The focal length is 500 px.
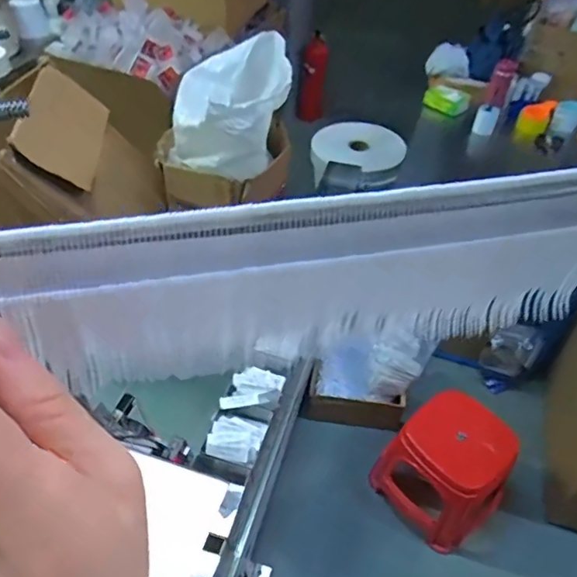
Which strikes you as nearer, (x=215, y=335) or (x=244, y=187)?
(x=215, y=335)

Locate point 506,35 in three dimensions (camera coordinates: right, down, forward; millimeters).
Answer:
(684, -796, 1632)

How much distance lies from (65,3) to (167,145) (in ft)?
3.39

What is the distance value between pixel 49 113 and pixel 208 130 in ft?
1.34

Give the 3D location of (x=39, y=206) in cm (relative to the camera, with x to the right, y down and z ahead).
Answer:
(-63.2, -20.7, 127.9)

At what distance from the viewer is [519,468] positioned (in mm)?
1357

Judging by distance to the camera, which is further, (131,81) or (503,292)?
(131,81)

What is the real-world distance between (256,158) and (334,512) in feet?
3.38

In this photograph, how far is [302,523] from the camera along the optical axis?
52.94 inches

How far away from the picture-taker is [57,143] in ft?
4.31

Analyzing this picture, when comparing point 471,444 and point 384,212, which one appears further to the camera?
point 471,444

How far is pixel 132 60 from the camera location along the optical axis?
1.85 meters

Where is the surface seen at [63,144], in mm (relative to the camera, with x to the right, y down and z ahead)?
(-594, -379, 1337)

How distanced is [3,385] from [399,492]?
1327 mm

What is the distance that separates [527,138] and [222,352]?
1859mm

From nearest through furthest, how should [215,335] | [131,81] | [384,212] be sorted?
[384,212] < [215,335] < [131,81]

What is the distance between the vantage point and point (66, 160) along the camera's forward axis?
4.347 feet

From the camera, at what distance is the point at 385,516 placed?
140.4cm

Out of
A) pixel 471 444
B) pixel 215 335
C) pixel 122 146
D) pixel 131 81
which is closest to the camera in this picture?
pixel 215 335

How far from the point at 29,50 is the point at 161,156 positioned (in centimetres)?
104.5

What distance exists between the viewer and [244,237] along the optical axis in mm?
166

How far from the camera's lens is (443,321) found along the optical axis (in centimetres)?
21.7

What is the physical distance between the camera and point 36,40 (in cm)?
211.7
